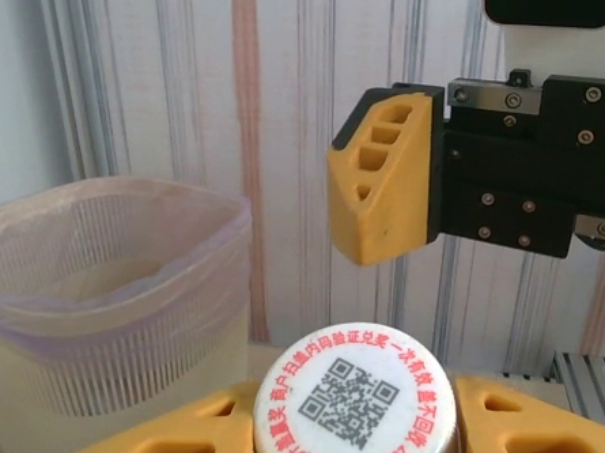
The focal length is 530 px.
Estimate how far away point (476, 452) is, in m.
0.066
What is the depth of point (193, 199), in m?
0.601
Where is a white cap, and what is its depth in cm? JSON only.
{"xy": [354, 415], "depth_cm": 7.4}
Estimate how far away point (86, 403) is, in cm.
41.5
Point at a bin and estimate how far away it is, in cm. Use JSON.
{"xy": [89, 347], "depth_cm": 39.0}
